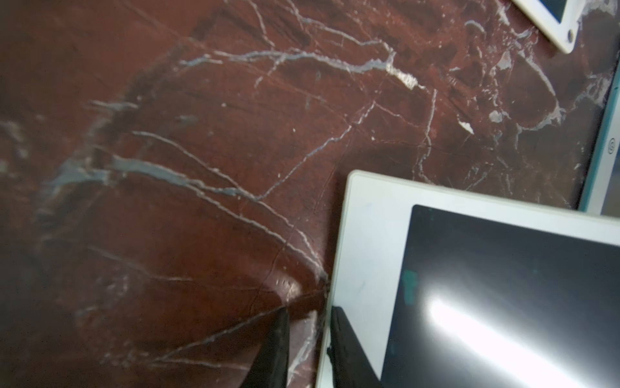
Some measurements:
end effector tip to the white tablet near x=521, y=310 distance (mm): 83
